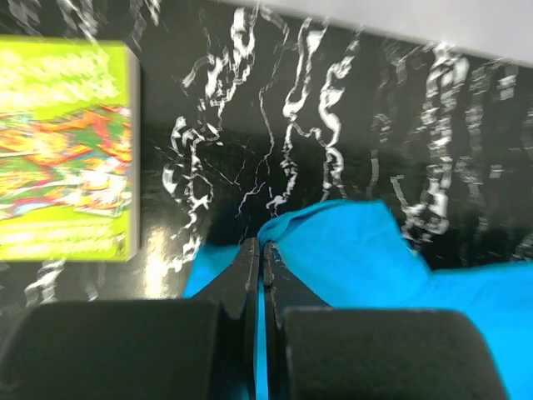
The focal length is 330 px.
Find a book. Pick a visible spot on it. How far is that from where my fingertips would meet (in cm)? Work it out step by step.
Where the fingertips would meet: at (263, 245), depth ≈ 14.9 cm
Book: at (69, 92), depth ≈ 28.9 cm
Forward = object depth − fingertip depth = 28.9 − 14.9 = 14.0 cm
Right of the fingertips ≈ -17.6 cm
Down from the fingertips ≈ -11.9 cm
Straight-line distance = √(forward² + right² + down²) = √(14.0² + (-17.6)² + (-11.9)²) = 25.4 cm
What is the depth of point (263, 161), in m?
0.348
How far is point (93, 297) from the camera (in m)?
0.333
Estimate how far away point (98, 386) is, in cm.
2.9
